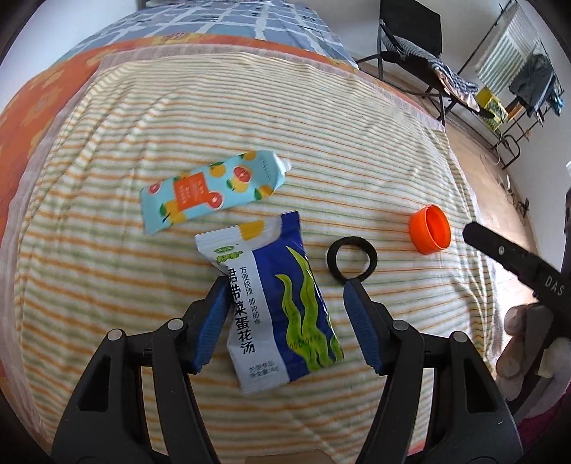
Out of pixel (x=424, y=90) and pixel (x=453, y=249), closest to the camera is pixel (x=453, y=249).
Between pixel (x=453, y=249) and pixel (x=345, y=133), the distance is 18 centimetres.
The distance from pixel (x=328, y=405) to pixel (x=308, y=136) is 22 centimetres.
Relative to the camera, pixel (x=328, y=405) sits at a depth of 11 centimetres.
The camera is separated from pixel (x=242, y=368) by 10 centimetres.
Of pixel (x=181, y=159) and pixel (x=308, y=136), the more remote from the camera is pixel (x=308, y=136).
